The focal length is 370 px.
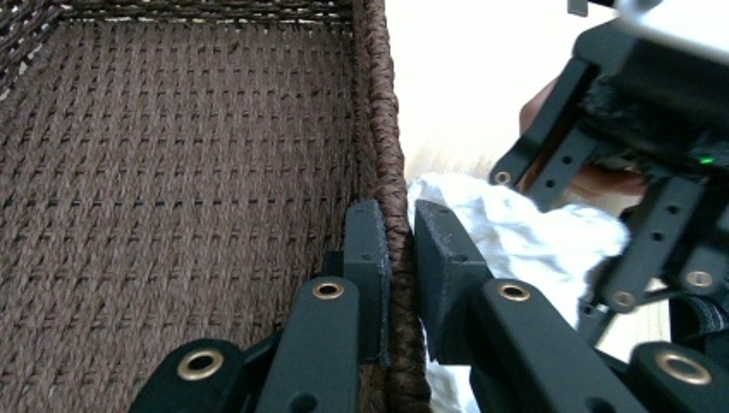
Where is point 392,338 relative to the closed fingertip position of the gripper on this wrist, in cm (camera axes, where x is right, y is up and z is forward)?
(-0.3, -2.2, -2.9)

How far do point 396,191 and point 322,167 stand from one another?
14.1cm

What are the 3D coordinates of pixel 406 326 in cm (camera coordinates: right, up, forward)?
(1.0, -2.7, 8.6)

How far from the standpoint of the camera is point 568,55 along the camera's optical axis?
0.362 metres

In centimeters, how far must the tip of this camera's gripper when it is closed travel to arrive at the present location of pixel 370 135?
4.5

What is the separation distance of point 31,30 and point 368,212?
342mm

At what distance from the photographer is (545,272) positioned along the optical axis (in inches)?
4.93

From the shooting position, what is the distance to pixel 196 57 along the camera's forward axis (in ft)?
0.967

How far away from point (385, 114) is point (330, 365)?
0.102 meters

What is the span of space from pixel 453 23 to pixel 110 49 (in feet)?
1.014

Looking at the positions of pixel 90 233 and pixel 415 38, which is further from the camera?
pixel 415 38

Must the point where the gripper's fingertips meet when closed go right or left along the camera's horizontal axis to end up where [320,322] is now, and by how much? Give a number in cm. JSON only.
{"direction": "left", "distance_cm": 1.7}

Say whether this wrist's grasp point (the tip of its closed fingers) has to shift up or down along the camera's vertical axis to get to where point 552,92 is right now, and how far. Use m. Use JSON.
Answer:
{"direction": "up", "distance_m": 0.049}

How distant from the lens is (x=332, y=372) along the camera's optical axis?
52 millimetres

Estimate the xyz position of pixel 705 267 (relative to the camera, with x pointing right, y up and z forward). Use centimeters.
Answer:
(10.8, -1.9, 11.7)

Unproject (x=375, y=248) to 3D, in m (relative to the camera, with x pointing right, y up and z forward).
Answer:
(0.002, -0.009, 0.083)

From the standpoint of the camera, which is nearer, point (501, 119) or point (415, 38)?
point (501, 119)

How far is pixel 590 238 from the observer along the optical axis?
4.97 inches

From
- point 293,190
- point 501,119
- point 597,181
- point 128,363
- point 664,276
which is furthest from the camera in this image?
point 501,119

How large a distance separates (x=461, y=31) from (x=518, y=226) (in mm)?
308

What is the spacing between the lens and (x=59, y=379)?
18.0 centimetres

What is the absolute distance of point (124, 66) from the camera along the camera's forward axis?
0.937ft

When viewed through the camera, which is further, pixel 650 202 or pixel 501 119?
pixel 501 119

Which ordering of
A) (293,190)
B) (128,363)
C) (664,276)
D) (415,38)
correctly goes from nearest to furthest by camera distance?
(664,276), (128,363), (293,190), (415,38)

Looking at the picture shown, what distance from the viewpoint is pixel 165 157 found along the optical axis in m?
0.246

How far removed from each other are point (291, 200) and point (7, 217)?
0.540 feet

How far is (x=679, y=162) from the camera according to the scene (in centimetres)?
12.0
